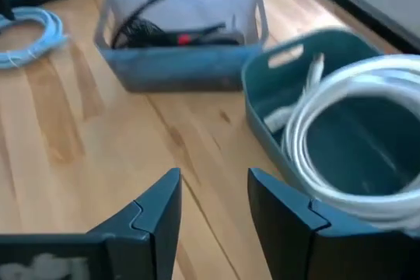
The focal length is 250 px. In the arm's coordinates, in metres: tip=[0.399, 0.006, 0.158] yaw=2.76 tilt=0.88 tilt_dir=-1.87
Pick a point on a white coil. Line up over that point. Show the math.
White coil: pixel (357, 117)
Spot straight below the gripper: (223, 239)
Gap right in the picture ~ 0.165 m
Gap up in the picture ~ 0.133 m
Picture right, in the arm's axes = (cos(yaw), sin(yaw)) = (cos(2.76), sin(2.76)) = (-0.928, 0.372)
Picture up, in the arm's axes = (-sin(yaw), cos(yaw)) = (-0.372, -0.928)
Move = gap right * picture right + gap up * picture up = 0.165 * (-0.928, 0.372) + 0.133 * (-0.372, -0.928) = (-0.203, -0.062) m
Goal = tip + move = (0.399, 0.006) + (-0.203, -0.062) = (0.196, -0.056) m
Distance to move = sqrt((-0.203)**2 + (-0.062)**2) = 0.212 m
Already lined up (within 0.02 m)? 0.212 >= 0.02, so no
